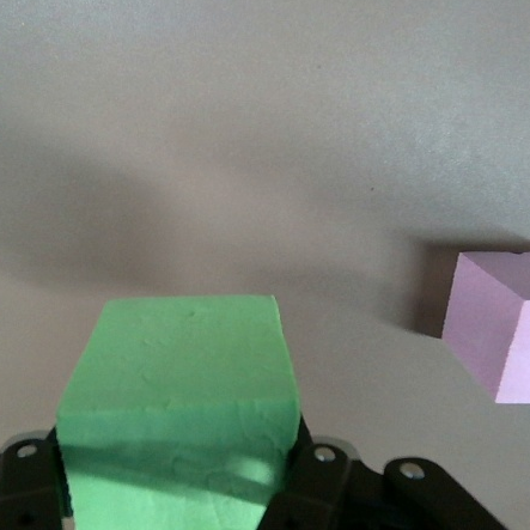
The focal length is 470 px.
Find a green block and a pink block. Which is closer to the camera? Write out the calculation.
Green block: at (180, 407), depth ≈ 11.1 cm
Pink block: at (519, 326), depth ≈ 21.6 cm
Depths: 11.1 < 21.6
Answer: green block
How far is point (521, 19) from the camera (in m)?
0.221
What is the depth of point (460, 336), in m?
0.266
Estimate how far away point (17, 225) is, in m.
0.262
